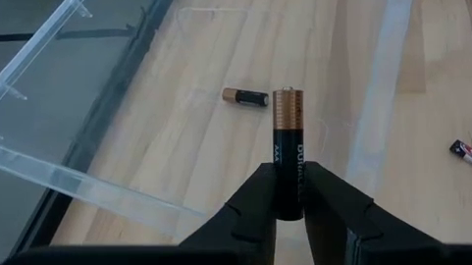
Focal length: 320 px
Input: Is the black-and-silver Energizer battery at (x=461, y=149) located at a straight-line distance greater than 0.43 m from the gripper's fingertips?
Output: No.
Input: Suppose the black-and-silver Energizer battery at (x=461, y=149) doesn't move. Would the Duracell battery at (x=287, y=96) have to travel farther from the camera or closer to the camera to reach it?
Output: farther
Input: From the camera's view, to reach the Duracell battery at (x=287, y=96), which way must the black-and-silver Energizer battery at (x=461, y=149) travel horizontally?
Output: left
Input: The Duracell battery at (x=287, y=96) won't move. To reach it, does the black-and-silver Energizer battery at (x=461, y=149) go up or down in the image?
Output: up
